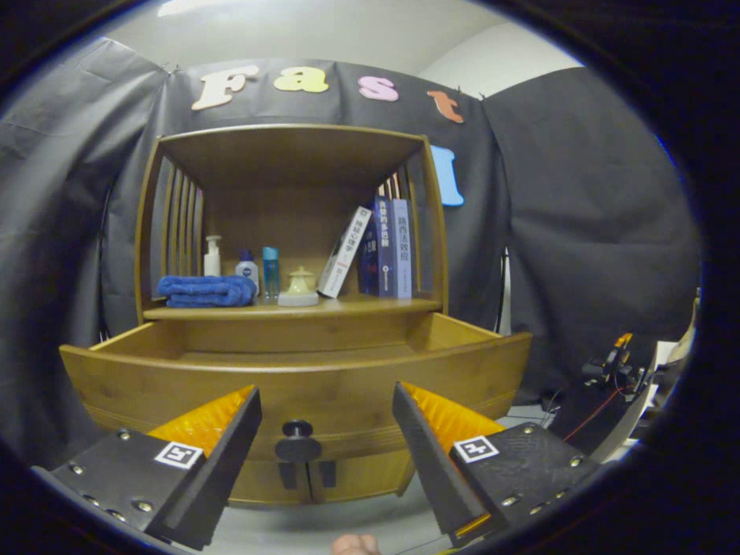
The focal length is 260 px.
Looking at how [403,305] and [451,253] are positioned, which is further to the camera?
[451,253]

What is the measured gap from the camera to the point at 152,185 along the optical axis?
317 millimetres

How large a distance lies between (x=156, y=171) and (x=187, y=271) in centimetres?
31.1

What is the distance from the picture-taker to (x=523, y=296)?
1097 mm

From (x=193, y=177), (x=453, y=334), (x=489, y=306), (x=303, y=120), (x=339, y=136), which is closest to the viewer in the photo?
(x=453, y=334)

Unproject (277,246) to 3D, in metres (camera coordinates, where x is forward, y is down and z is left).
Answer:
(0.713, -0.107, 0.263)

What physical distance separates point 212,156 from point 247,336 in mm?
461

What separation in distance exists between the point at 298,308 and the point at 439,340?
9.80 inches

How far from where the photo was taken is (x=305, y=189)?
0.744 m

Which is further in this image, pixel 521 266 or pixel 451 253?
pixel 521 266

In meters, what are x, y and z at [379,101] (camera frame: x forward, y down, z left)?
(0.882, -0.877, -0.086)

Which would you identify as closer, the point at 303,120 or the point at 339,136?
the point at 339,136

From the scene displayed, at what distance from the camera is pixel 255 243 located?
2.268ft

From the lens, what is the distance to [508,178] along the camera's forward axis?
3.624 ft

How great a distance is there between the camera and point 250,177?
0.600 meters

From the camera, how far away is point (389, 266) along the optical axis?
0.595 m

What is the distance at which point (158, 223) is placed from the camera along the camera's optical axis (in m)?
0.560

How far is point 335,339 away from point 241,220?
482mm

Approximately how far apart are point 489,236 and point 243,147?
3.332 feet

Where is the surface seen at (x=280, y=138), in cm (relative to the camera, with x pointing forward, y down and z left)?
(42.7, -32.4, 16.3)

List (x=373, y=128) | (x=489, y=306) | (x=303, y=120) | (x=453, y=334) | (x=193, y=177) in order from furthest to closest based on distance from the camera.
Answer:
(x=489, y=306)
(x=373, y=128)
(x=303, y=120)
(x=193, y=177)
(x=453, y=334)

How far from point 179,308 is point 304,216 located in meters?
0.481

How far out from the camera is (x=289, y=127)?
1.290 feet
